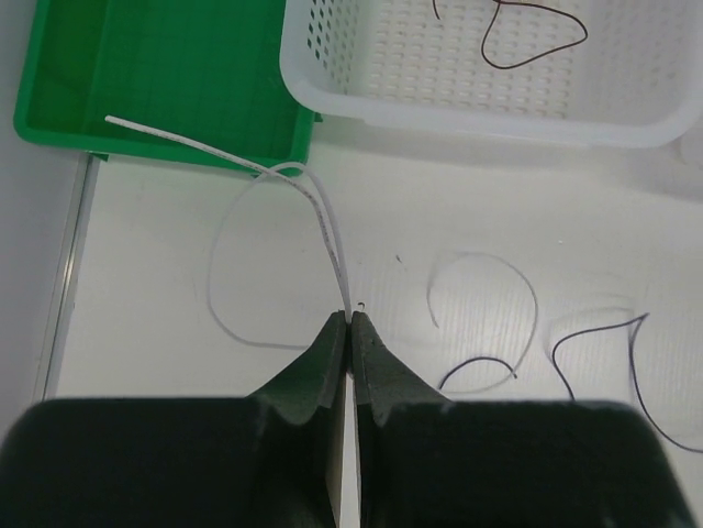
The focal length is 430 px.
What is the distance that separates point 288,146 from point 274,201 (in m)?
0.05

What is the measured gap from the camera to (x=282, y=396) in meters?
0.08

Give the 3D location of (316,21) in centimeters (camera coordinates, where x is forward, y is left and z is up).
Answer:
(29.4, 1.5, 17.9)

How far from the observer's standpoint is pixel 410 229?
1.202 feet

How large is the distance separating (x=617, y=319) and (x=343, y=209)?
0.25 meters

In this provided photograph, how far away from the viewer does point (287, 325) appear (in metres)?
0.38

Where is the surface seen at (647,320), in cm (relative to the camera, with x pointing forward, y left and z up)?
(33.5, -25.0, -3.5)

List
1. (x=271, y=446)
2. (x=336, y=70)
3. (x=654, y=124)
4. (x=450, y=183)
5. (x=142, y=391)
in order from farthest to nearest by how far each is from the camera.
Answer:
(x=142, y=391)
(x=450, y=183)
(x=336, y=70)
(x=654, y=124)
(x=271, y=446)

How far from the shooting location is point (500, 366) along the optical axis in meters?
0.35

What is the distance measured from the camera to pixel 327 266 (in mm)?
375

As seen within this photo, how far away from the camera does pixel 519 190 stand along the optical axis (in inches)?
13.97

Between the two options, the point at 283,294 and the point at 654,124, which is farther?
the point at 283,294

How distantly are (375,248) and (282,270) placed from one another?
0.08 meters

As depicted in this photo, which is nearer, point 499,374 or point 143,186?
point 499,374

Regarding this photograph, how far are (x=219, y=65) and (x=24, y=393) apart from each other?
375 millimetres

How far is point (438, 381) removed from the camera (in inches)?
14.02

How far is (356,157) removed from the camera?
1.235 ft
